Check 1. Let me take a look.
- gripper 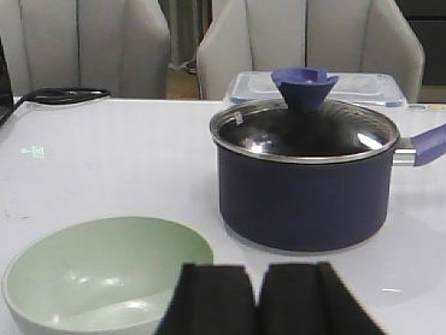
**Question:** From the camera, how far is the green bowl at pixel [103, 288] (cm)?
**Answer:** 45.5 cm.

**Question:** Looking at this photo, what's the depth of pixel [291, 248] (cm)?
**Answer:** 50.6 cm.

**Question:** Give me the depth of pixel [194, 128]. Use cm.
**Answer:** 80.3 cm.

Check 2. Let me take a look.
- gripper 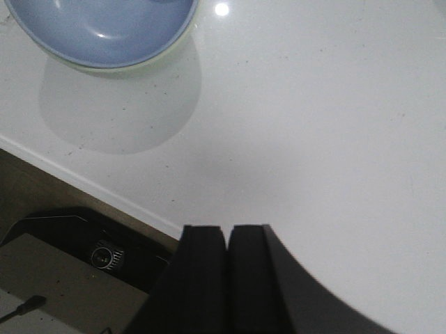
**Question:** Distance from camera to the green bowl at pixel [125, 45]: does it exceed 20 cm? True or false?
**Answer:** True.

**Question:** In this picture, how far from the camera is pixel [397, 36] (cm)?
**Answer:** 31.7 cm.

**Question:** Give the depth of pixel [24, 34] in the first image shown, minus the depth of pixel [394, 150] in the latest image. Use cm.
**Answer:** 123.1 cm.

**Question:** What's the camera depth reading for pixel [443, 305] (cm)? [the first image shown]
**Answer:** 43.9 cm.

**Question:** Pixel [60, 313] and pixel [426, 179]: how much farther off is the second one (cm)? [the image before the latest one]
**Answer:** 21.0 cm.

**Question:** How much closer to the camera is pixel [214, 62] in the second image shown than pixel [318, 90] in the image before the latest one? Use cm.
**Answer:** 20.8 cm.

